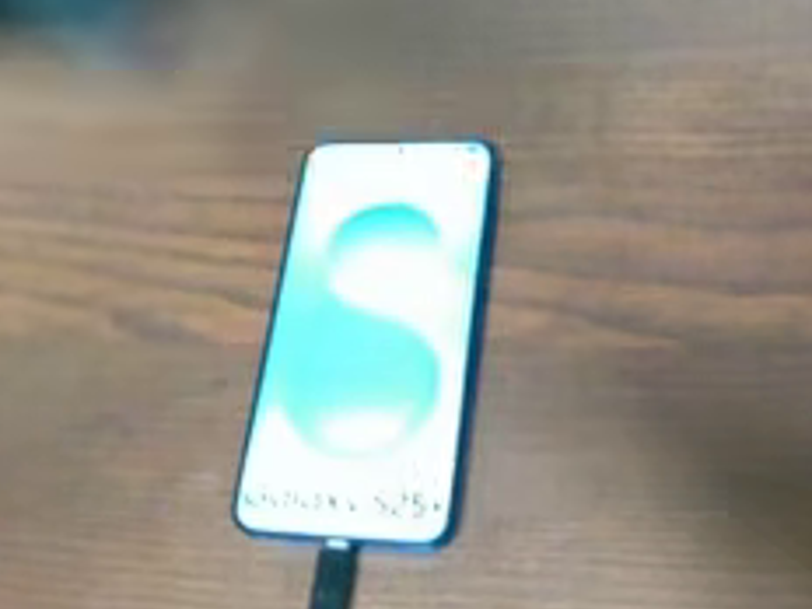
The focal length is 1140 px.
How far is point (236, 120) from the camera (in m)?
0.463
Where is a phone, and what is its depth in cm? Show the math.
Position in the image: (355, 439)
Opposite edges: (269, 324), (477, 353)
Span in the image = sqrt((477 - 269)^2 + (353 - 324)^2) = 210 px
Physical span: about 7.6 cm
Depth = focal length * physical span / span in the image = 1140 * 7.6 / 210 = 41.3 cm
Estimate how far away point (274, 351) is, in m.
0.401
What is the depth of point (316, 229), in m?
0.421
